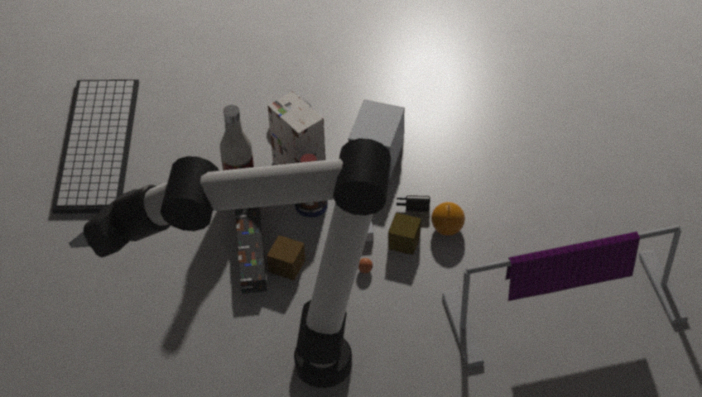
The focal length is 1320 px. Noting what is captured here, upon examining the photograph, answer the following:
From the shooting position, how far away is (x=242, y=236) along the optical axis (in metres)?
2.45

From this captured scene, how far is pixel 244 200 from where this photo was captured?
1.93 meters

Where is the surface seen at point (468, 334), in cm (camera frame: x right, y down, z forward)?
(20.7, 24.1, 232.6)

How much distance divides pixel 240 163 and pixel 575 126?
0.70m

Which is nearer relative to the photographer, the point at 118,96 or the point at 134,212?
the point at 134,212

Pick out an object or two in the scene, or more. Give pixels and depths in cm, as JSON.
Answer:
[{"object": "plug", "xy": [415, 203], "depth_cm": 250.5}, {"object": "box", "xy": [295, 131], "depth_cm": 245.4}]

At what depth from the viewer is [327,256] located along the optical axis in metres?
2.04

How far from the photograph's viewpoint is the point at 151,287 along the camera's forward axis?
242.1 centimetres

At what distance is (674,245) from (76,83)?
49.94 inches

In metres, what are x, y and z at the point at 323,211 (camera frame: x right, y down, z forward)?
(-0.053, 0.025, 2.524)

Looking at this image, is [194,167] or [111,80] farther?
[111,80]

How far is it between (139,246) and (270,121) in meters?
0.34

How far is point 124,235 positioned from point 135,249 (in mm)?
474

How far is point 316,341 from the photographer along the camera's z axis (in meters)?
2.18

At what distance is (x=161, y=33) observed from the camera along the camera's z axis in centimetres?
287.0

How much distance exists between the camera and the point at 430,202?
2.51 m

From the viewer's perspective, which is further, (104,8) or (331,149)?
(104,8)

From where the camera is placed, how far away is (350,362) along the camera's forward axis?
227.1 centimetres
